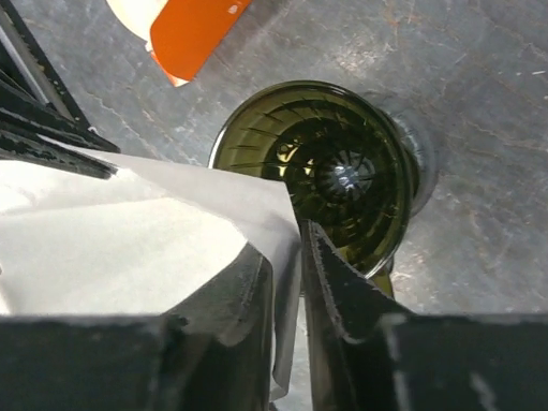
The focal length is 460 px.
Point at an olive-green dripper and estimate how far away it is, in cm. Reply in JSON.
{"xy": [308, 137], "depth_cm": 27.7}
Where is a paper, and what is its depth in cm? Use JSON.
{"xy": [112, 245], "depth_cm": 17.1}
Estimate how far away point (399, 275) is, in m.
0.387
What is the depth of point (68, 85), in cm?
49.3
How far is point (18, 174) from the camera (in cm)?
15.9
